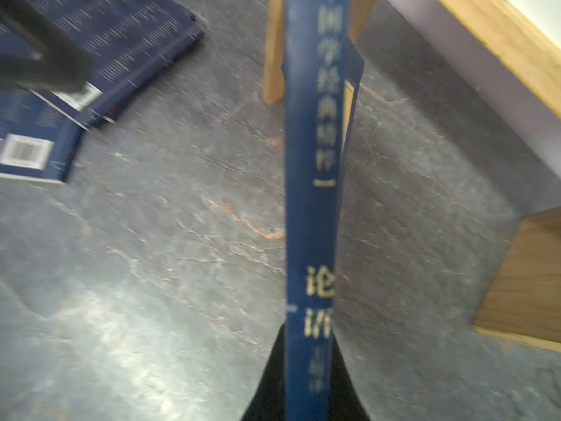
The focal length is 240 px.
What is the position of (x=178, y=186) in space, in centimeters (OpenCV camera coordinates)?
(-11.2, -2.5, 27.4)

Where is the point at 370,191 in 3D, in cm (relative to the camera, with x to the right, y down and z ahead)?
(12.2, -2.5, 30.6)

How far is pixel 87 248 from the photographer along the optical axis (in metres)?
0.25

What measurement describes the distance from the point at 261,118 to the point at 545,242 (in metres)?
0.40

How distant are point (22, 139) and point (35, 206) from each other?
0.208 ft

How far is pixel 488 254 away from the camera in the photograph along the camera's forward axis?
1.004 feet

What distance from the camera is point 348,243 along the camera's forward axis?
28.4 centimetres

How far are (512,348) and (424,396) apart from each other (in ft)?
0.46

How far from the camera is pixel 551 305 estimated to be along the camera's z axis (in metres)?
0.22

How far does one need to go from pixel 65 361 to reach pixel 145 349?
60 mm

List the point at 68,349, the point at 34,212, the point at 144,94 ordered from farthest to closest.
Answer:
the point at 144,94 → the point at 34,212 → the point at 68,349

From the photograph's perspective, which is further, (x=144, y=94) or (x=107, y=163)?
(x=144, y=94)

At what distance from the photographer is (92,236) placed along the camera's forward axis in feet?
0.82

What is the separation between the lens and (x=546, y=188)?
354mm

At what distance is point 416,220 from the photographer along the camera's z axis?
30.4 cm

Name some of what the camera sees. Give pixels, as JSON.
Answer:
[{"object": "navy book", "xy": [310, 218]}]

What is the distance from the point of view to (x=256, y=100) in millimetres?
318

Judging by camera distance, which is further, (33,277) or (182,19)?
(182,19)
